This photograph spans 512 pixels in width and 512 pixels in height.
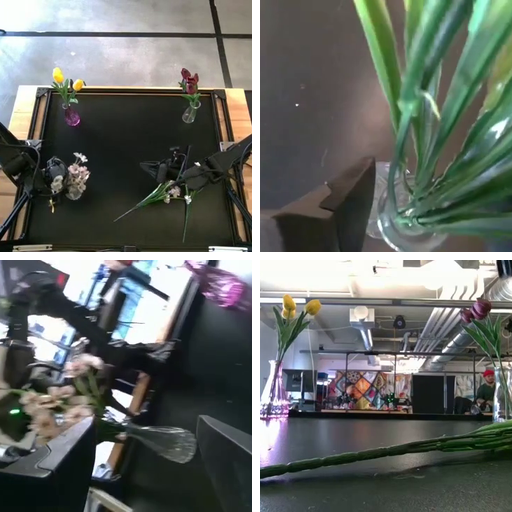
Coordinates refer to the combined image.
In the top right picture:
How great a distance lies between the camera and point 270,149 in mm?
235

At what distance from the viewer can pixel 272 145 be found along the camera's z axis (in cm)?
23.7

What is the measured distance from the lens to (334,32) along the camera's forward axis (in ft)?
0.91

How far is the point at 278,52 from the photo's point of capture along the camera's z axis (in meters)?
0.26

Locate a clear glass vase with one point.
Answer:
(402, 227)

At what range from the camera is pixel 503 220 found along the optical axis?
69 millimetres

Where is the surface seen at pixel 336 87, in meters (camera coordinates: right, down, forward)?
(-0.055, -0.044, 0.261)

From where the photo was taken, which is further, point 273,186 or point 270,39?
point 270,39

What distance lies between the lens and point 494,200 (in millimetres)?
74

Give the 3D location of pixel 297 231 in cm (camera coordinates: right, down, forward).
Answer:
(-1.5, 1.8, 3.9)

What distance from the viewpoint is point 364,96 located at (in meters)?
0.26

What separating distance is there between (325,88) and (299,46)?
2.31 inches

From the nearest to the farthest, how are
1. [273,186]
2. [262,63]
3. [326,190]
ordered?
1. [326,190]
2. [273,186]
3. [262,63]

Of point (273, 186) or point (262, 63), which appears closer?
point (273, 186)

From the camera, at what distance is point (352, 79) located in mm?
265

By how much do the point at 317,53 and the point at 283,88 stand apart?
5.5cm

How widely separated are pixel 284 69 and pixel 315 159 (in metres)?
0.11

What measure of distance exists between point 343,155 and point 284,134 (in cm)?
6.4
